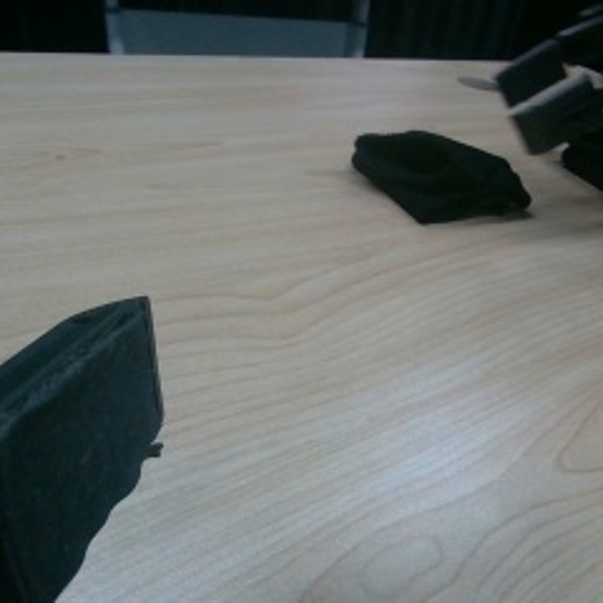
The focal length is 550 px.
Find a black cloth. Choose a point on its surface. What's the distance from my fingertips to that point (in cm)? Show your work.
Where the fingertips would meet: pixel (418, 338), depth: about 11.4 cm
Black cloth: pixel (450, 182), depth: about 30.8 cm
Forward = object depth - fingertip depth = 30.8 - 11.4 = 19.4 cm
Right of the fingertips: about 3.5 cm
Down from the fingertips: about -7.5 cm
Straight-line distance = sqrt(forward^2 + right^2 + down^2) = sqrt(19.4^2 + 3.5^2 + (-7.5)^2) = 21.1 cm
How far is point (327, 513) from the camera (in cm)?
15.5
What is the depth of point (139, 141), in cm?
33.2
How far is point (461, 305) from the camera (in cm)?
24.7
